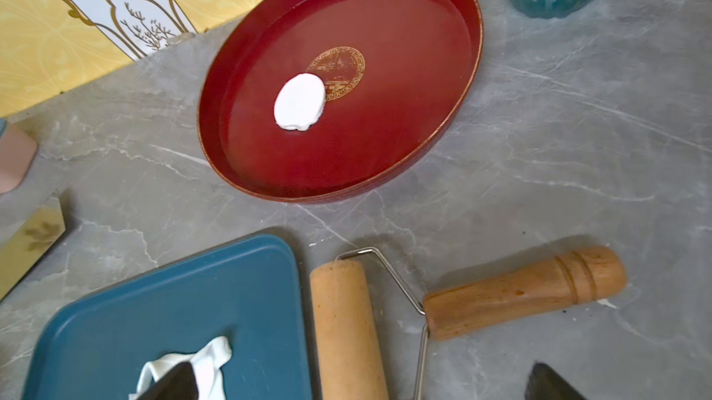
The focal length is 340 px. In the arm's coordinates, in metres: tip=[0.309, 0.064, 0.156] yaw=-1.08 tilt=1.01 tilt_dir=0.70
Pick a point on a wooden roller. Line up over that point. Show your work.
Wooden roller: at (584, 276)
Where the gripper would land: (425, 390)
Gap right in the picture: about 0.097 m
Gap up in the picture: about 0.054 m
Picture right, in the arm's axes = (cos(yaw), sin(yaw)) = (cos(-1.08), sin(-1.08)) = (0.471, -0.882)
Picture up, in the arm's axes = (-sin(yaw), cos(yaw)) = (0.882, 0.471)
Move = gap right * picture right + gap up * picture up = 0.097 * (0.471, -0.882) + 0.054 * (0.882, 0.471) = (0.093, -0.060) m
Target = tip + move = (0.309, 0.064) + (0.093, -0.060) = (0.402, 0.004) m
Length of the move = sqrt(0.093^2 + (-0.060)^2) = 0.111 m
Lined up to begin with (within 0.02 m)? 0.111 >= 0.02, so no
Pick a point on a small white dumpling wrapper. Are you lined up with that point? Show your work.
Small white dumpling wrapper: at (299, 106)
Where the gripper would land: (425, 390)
Gap right in the picture: about -0.107 m
Gap up in the picture: about 0.239 m
Picture right, in the arm's axes = (cos(yaw), sin(yaw)) = (cos(-1.08), sin(-1.08)) = (0.471, -0.882)
Picture up, in the arm's axes = (-sin(yaw), cos(yaw)) = (0.882, 0.471)
Move = gap right * picture right + gap up * picture up = -0.107 * (0.471, -0.882) + 0.239 * (0.882, 0.471) = (0.160, 0.207) m
Target = tip + move = (0.309, 0.064) + (0.160, 0.207) = (0.469, 0.271) m
Length of the move = sqrt(0.160^2 + 0.207^2) = 0.262 m
Lined up (within 0.02 m)? 0.262 >= 0.02, so no
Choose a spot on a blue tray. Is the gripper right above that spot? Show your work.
Blue tray: at (230, 292)
Where the gripper would land: (425, 390)
Gap right in the picture: about -0.159 m
Gap up in the picture: about 0.067 m
Picture right, in the arm's axes = (cos(yaw), sin(yaw)) = (cos(-1.08), sin(-1.08)) = (0.471, -0.882)
Picture up, in the arm's axes = (-sin(yaw), cos(yaw)) = (0.882, 0.471)
Move = gap right * picture right + gap up * picture up = -0.159 * (0.471, -0.882) + 0.067 * (0.882, 0.471) = (-0.016, 0.172) m
Target = tip + move = (0.309, 0.064) + (-0.016, 0.172) = (0.293, 0.236) m
Length of the move = sqrt((-0.016)^2 + 0.172^2) = 0.173 m
Lined up (within 0.02 m)? 0.173 >= 0.02, so no
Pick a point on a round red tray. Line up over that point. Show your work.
Round red tray: at (377, 23)
Where the gripper would land: (425, 390)
Gap right in the picture: about -0.023 m
Gap up in the picture: about 0.332 m
Picture right, in the arm's axes = (cos(yaw), sin(yaw)) = (cos(-1.08), sin(-1.08)) = (0.471, -0.882)
Picture up, in the arm's axes = (-sin(yaw), cos(yaw)) = (0.882, 0.471)
Move = gap right * picture right + gap up * picture up = -0.023 * (0.471, -0.882) + 0.332 * (0.882, 0.471) = (0.282, 0.177) m
Target = tip + move = (0.309, 0.064) + (0.282, 0.177) = (0.591, 0.241) m
Length of the move = sqrt(0.282^2 + 0.177^2) = 0.333 m
Lined up to begin with (within 0.02 m)? 0.333 >= 0.02, so no
